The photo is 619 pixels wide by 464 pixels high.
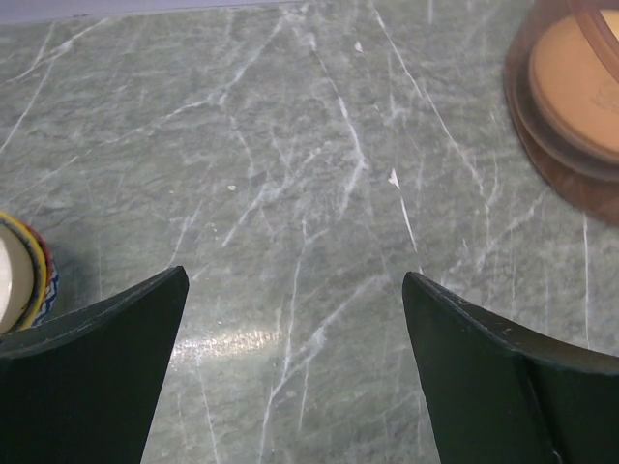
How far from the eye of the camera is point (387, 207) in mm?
406

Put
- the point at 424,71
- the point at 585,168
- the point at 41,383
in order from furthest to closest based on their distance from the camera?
the point at 424,71, the point at 585,168, the point at 41,383

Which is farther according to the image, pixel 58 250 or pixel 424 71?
pixel 424 71

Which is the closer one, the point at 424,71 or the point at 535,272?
the point at 535,272

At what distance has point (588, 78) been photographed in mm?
431

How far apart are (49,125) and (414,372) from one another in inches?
18.64

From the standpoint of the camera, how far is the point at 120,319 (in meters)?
0.099

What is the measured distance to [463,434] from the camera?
0.091m

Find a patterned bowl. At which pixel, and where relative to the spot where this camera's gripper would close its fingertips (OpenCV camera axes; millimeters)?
(34,280), offset (-207, 18, 141)

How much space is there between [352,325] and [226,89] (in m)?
0.311

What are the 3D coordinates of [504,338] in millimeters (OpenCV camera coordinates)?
(43, 23, 82)

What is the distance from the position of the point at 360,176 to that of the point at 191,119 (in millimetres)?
205

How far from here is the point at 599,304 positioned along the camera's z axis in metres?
0.375

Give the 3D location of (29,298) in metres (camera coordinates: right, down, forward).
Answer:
(-0.211, 0.048, 0.283)

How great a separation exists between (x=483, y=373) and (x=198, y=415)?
12.08 inches

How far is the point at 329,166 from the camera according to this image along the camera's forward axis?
0.421 metres

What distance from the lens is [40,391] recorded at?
7.0 cm

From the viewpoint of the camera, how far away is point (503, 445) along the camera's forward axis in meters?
0.076
